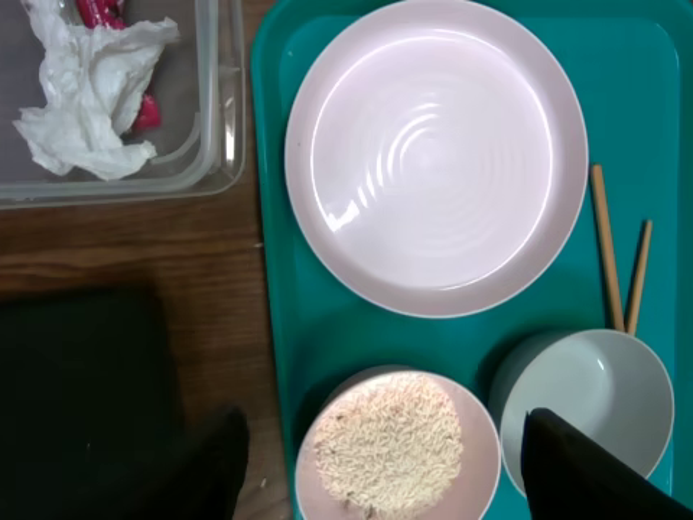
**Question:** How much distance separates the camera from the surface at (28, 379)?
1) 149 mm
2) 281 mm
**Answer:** 2)

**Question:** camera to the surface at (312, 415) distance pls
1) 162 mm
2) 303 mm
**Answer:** 2)

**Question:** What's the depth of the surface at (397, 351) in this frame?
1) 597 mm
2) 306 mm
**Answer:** 2)

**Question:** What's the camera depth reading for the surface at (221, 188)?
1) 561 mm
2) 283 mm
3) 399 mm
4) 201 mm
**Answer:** 2)

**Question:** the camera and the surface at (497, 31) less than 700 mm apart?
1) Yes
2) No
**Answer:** 1)

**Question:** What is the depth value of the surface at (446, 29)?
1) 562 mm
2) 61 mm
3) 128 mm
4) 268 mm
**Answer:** 4)

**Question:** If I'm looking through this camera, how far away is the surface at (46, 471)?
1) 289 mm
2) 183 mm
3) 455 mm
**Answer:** 1)

